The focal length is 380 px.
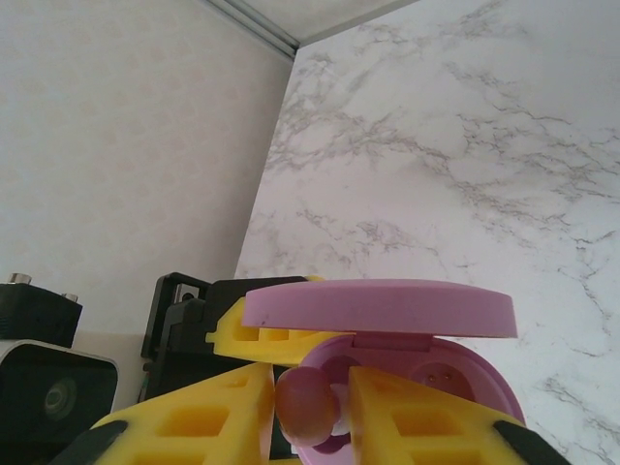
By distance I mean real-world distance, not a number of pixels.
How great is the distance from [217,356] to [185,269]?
62.7 cm

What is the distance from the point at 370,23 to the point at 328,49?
0.095 metres

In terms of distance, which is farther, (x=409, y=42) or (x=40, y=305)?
(x=409, y=42)

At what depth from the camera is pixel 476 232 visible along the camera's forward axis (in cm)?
39.6

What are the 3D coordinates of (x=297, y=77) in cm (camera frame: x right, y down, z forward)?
(-2.7, -30.3, 73.6)

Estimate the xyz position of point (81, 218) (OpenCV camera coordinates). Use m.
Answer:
(-0.369, -0.022, 0.604)

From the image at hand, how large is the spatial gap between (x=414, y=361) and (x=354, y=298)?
0.034 m

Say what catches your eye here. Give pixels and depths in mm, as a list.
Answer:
- case [465, 373]: 85 mm
- lid [378, 308]: 65 mm

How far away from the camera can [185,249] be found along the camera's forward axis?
28.49 inches

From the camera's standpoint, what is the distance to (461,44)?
0.465 metres

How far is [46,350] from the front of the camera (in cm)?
9.3

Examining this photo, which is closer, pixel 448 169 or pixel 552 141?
pixel 552 141

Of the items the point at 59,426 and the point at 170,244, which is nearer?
the point at 59,426

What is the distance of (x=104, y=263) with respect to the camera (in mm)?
633

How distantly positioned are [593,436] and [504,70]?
0.359 metres

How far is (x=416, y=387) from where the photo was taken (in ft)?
0.249

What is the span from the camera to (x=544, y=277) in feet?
1.108

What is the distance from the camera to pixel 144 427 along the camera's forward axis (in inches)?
2.40
